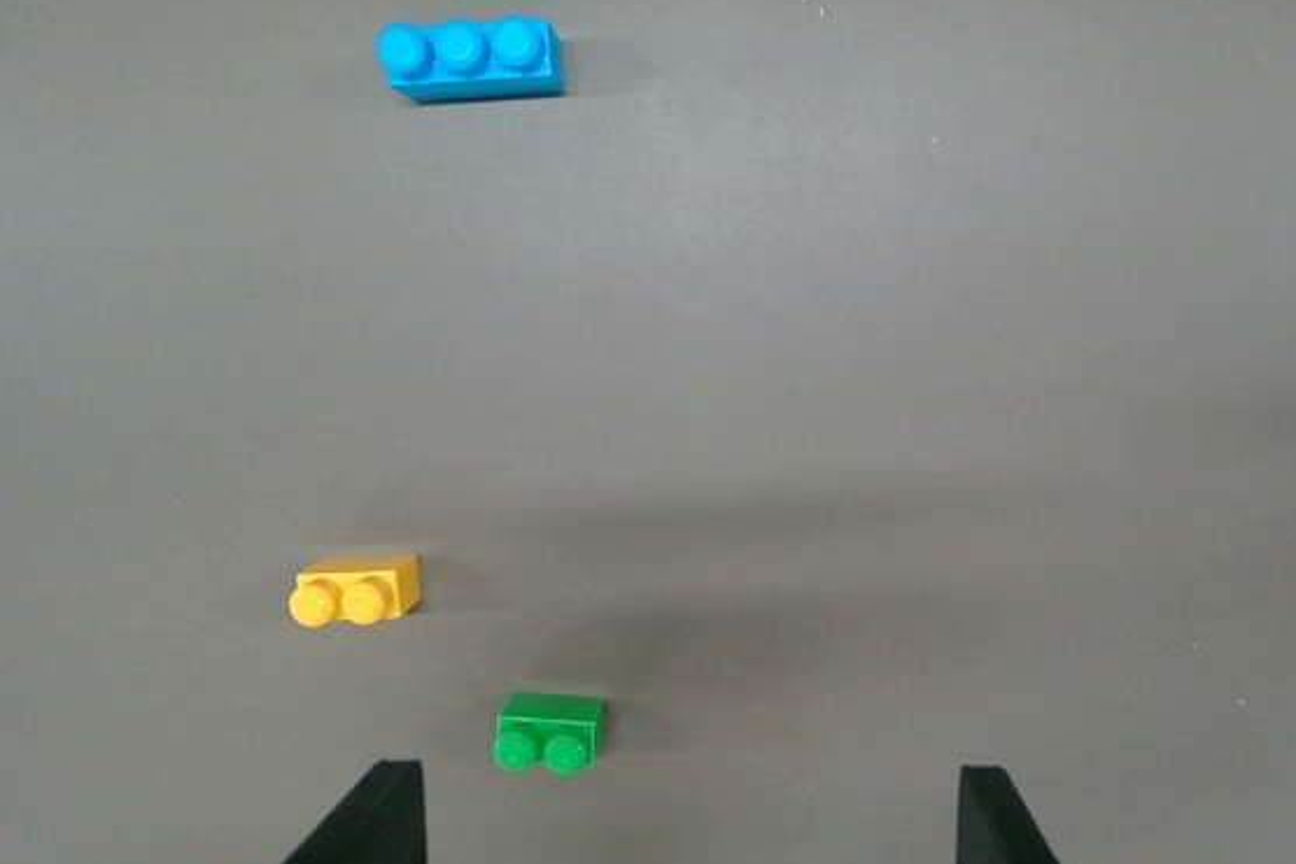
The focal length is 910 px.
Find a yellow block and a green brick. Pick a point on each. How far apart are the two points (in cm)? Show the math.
Yellow block: at (357, 590), depth ≈ 54.7 cm
Green brick: at (551, 732), depth ≈ 57.1 cm
Offset across the image ≈ 14.7 cm
Depth offset = 57.1 - 54.7 = 2.4 cm
Total distance = √(offset across the image² + depth offset²) = √(14.7² + 2.4²) = 14.9 cm
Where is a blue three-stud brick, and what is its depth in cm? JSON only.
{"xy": [474, 57], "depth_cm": 50.3}
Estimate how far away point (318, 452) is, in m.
0.58
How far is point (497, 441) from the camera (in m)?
0.58
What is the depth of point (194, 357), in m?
0.57
